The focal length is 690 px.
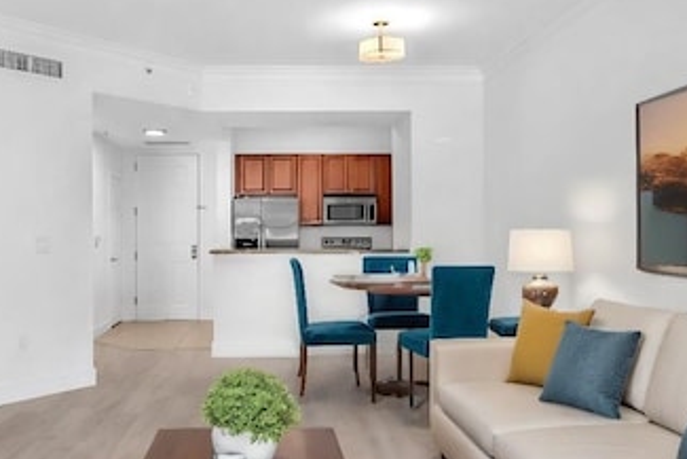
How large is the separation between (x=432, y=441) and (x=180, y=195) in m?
5.85

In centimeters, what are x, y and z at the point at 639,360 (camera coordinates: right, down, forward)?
(121, 55, 296)

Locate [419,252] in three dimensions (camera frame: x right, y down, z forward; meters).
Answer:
(0.58, 0.19, 5.46)

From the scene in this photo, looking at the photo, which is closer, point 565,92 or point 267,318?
point 565,92

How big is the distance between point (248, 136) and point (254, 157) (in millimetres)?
319

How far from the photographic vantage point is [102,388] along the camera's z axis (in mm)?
5215

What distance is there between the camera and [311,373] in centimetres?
593

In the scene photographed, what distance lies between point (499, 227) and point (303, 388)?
89.8 inches

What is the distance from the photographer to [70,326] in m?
5.14

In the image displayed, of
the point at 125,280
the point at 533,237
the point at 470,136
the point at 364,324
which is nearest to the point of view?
the point at 533,237

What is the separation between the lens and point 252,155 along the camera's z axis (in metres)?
8.52

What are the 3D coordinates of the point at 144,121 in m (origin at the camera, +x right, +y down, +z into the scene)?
(-1.91, -1.02, 6.51)

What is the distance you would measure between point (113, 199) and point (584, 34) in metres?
6.03

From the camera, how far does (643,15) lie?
383 centimetres

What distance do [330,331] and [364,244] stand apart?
3.77 meters

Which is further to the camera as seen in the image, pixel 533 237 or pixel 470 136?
pixel 470 136

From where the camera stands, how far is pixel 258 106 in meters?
6.35

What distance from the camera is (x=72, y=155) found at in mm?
5155

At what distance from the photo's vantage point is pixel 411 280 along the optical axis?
505 cm

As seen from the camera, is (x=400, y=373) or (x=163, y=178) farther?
(x=163, y=178)

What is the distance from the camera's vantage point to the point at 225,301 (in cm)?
668

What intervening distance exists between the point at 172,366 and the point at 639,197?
409 centimetres

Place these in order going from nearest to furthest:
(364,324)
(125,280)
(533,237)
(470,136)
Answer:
(533,237), (364,324), (470,136), (125,280)
